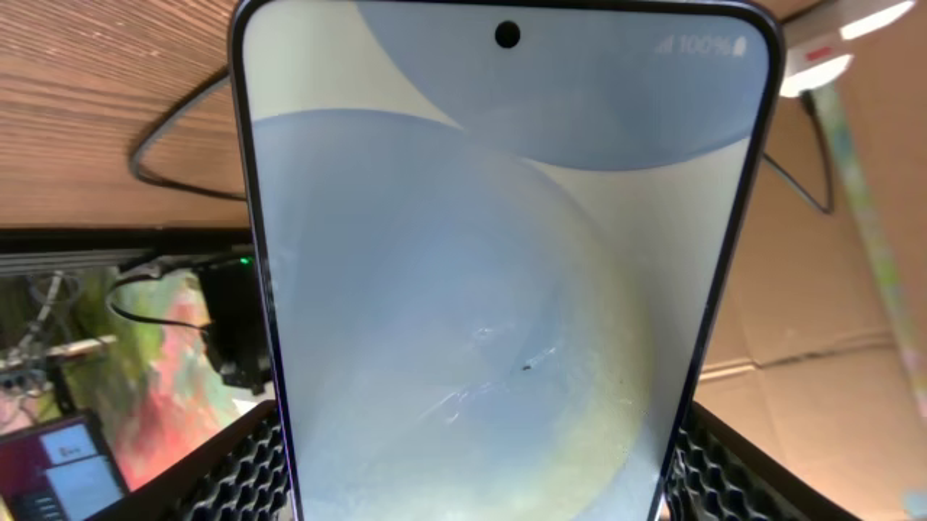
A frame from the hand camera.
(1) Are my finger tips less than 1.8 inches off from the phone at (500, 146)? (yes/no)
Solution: No.
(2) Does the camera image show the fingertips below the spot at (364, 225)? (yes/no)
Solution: Yes.
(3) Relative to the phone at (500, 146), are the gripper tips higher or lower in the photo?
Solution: Lower.
